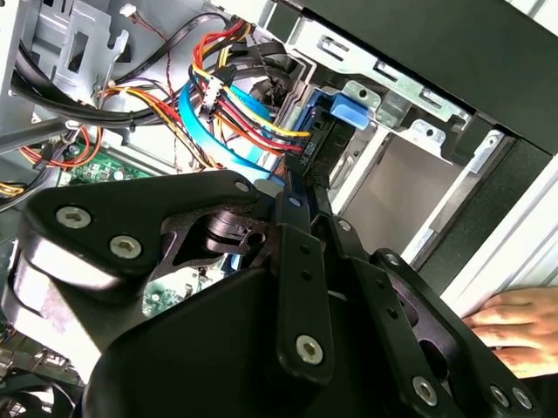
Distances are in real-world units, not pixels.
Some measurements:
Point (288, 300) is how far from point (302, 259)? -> Best guess: 1.7 centimetres.
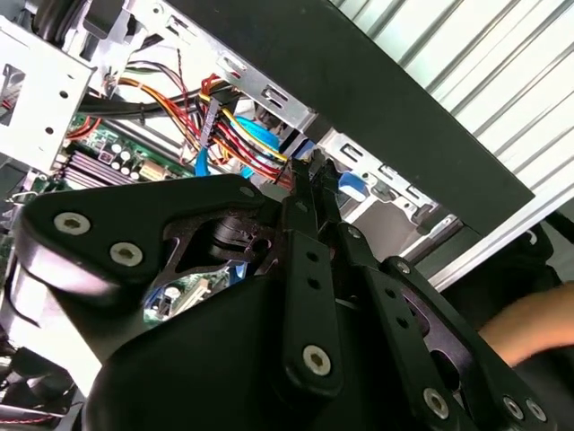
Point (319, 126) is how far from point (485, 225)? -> Best guess: 11.7 centimetres.
